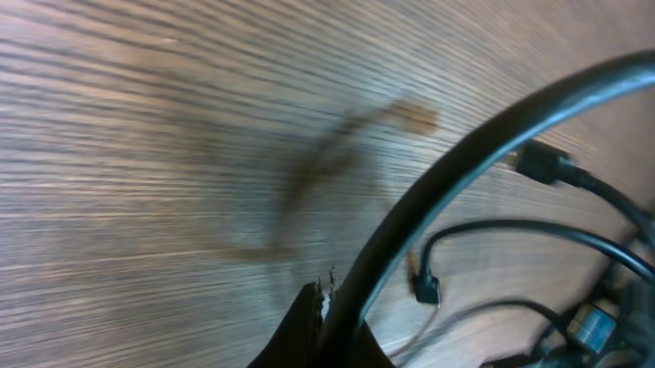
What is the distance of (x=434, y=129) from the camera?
0.162 metres

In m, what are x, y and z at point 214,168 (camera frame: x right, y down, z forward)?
(-0.037, -0.005, 0.106)

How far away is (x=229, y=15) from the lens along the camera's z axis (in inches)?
3.64

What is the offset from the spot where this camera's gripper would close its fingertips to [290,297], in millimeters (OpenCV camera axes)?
(-16, 17, 54)

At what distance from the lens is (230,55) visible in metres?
0.097

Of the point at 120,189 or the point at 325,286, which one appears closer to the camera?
the point at 120,189

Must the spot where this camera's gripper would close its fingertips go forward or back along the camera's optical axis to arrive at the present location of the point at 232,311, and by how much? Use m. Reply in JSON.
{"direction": "forward", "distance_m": 0.038}

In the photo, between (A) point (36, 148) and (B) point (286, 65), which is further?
(B) point (286, 65)

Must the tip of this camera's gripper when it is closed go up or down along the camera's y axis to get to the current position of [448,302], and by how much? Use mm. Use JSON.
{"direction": "down", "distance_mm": 55}

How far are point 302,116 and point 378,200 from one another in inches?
2.41

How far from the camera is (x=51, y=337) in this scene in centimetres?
9.7

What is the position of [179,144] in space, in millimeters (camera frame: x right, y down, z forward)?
(-44, -12, 98)

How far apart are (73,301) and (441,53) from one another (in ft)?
0.534

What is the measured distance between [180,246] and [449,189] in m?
0.089

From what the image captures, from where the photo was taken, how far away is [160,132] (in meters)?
0.094

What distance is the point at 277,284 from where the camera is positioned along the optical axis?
0.465 ft

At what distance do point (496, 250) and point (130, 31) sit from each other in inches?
10.83

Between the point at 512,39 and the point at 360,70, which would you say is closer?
the point at 360,70

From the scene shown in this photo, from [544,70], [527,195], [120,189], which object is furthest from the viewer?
[527,195]

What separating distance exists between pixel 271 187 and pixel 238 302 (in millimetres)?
50

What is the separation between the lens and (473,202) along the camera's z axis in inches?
8.38

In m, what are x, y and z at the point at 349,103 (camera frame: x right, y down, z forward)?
(0.008, -0.031, 0.127)

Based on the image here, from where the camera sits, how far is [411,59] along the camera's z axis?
13.7 centimetres

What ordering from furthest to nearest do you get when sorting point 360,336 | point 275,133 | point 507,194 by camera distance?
point 507,194, point 275,133, point 360,336

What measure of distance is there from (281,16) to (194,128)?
0.043 meters

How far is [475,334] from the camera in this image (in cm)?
31.3

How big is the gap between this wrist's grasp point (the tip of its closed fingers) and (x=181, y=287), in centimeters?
5.5
